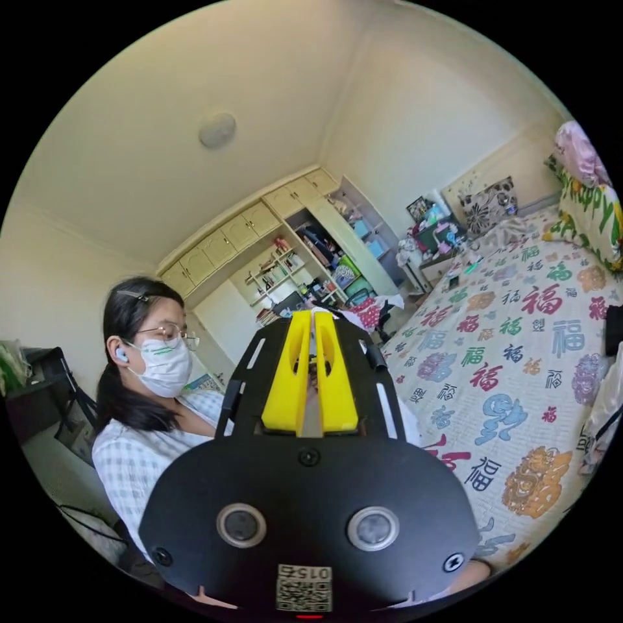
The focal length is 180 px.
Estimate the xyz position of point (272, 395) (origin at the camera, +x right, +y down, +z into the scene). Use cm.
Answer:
(-1.6, 3.1, 6.7)

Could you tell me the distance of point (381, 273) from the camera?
250.2cm

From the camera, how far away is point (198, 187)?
1.47 m

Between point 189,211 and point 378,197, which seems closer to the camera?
point 189,211

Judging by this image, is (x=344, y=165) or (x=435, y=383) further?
(x=344, y=165)

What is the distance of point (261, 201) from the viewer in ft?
7.46

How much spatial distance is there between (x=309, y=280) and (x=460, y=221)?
2170 millimetres

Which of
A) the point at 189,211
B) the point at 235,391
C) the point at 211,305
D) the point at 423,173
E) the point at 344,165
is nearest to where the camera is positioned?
the point at 235,391

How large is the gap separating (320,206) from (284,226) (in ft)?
1.95

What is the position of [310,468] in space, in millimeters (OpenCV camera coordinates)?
(-1, 43, 41)

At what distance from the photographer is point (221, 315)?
8.731ft

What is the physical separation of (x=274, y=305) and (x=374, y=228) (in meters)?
1.96

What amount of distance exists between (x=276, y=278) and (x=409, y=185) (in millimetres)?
2198

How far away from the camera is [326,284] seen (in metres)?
2.50

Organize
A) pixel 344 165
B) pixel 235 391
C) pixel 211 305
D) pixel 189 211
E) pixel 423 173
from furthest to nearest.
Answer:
pixel 211 305 → pixel 344 165 → pixel 189 211 → pixel 423 173 → pixel 235 391

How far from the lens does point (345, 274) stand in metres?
2.47

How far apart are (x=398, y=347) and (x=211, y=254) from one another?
246.0 cm

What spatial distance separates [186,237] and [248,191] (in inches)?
42.20

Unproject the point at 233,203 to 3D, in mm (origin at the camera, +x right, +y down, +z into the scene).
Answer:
(-1098, -1562, 2104)

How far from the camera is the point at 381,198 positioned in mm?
2061

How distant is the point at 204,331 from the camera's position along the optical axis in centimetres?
253.6

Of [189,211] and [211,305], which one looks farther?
[211,305]

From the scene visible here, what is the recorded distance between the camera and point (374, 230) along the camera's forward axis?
257.2 centimetres
